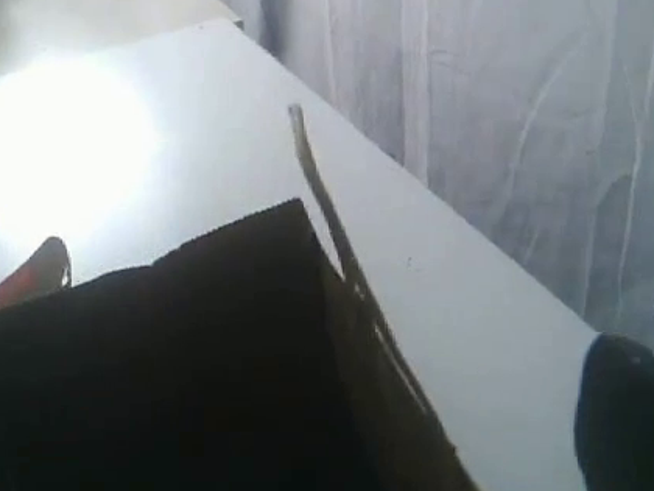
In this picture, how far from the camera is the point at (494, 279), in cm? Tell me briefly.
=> Seen from the camera, the point at (494, 279) lies at a depth of 68.6 centimeters.
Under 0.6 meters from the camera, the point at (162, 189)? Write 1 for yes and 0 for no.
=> 0
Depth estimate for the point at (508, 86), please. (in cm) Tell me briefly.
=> The camera sees the point at (508, 86) at a depth of 78.4 centimeters.
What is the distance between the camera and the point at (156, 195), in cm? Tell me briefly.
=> From the lens, the point at (156, 195) is about 81.5 centimeters away.
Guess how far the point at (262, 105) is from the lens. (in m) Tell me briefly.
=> The point at (262, 105) sits 0.972 meters from the camera.
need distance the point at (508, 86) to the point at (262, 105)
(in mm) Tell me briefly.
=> distance from the point at (508, 86) to the point at (262, 105) is roughly 327 millimeters
